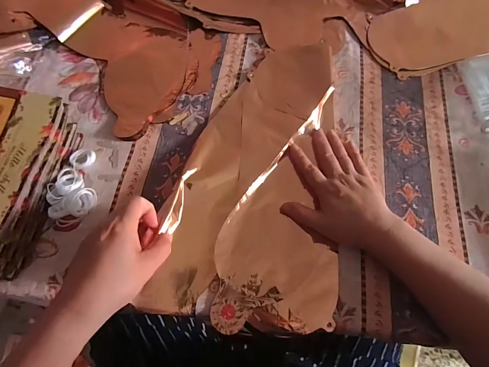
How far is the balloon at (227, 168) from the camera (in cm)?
37.4
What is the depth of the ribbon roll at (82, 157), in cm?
37.7
